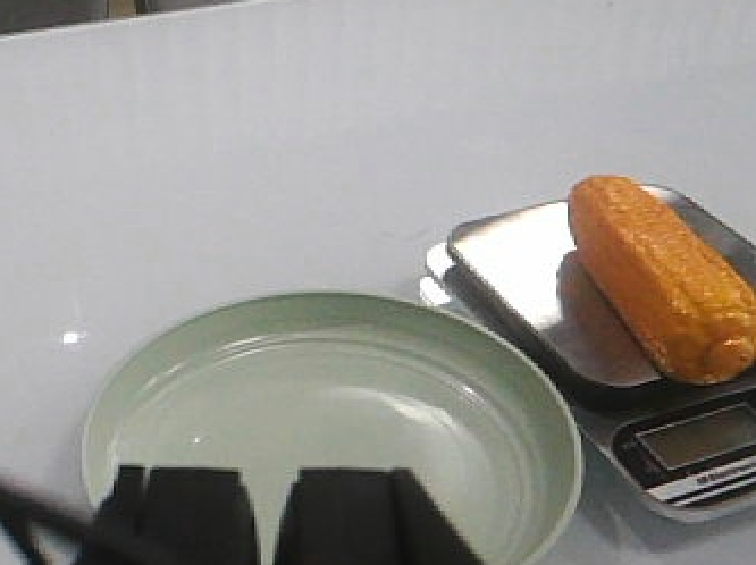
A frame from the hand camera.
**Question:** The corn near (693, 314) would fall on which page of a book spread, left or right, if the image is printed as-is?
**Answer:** right

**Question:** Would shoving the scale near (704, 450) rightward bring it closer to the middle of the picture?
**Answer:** no

